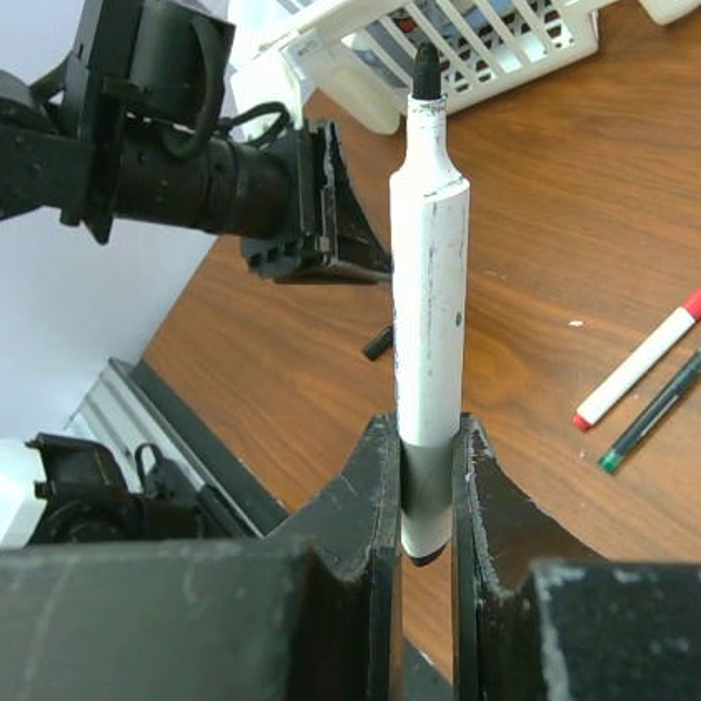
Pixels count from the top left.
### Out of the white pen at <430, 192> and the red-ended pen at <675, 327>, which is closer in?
the white pen

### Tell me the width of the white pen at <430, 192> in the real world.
1.2 cm

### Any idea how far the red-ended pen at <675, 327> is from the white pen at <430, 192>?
31.7 cm

